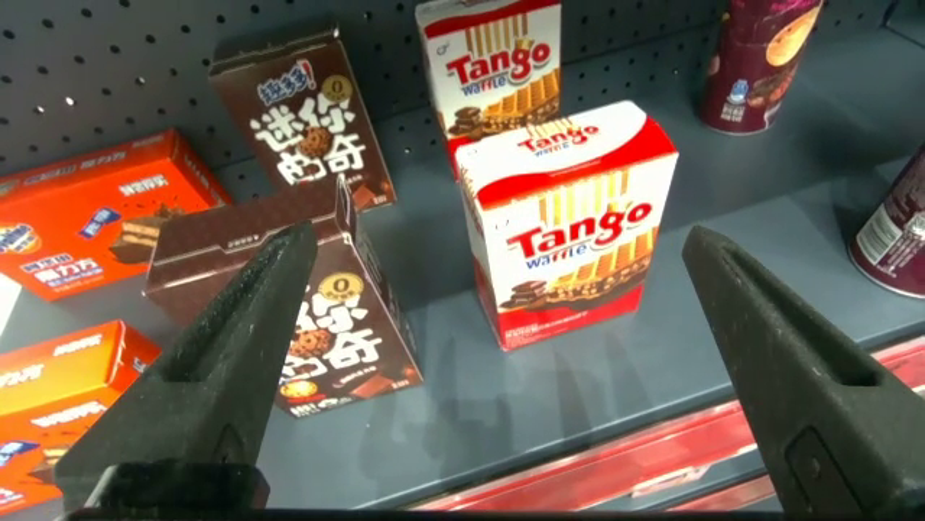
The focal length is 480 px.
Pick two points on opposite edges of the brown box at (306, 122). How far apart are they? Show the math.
Actual size ≈ 8.8 cm
Edge pixels: (252, 142), (364, 103)
Size in pixels = √((364 - 252)² + (142 - 103)²) = 119 px
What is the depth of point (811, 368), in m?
0.08
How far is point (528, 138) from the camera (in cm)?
23.8
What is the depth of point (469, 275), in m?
0.37
